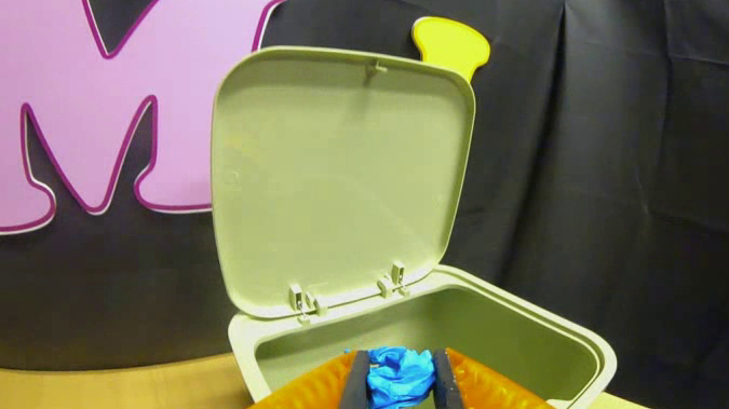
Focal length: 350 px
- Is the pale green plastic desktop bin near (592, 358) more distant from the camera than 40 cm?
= no
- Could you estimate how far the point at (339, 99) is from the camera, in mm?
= 215
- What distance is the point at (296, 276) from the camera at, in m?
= 0.241
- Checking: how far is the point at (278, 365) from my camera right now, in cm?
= 23.6
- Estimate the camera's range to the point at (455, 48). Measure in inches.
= 18.6
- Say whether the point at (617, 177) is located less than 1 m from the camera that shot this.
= yes
